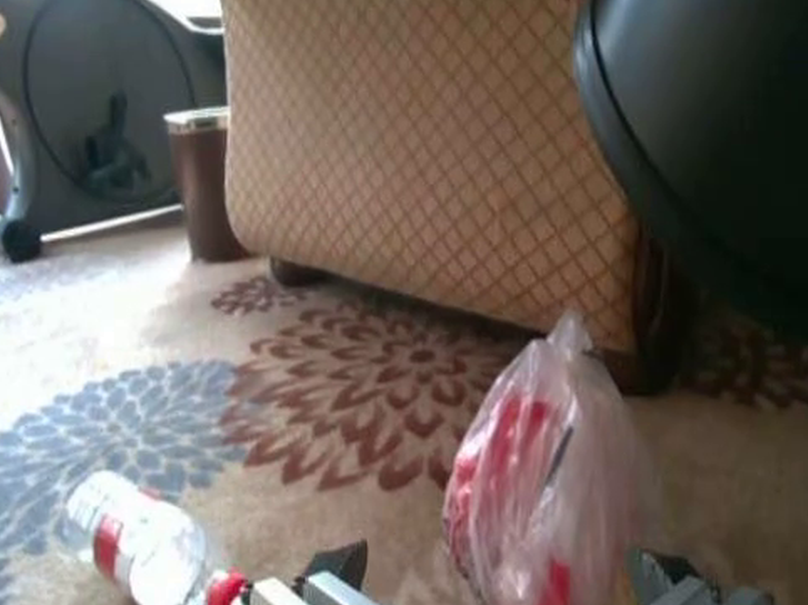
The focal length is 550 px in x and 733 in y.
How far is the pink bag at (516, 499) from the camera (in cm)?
34.1
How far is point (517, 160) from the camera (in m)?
0.636
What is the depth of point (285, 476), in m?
0.570
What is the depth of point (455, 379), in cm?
71.2
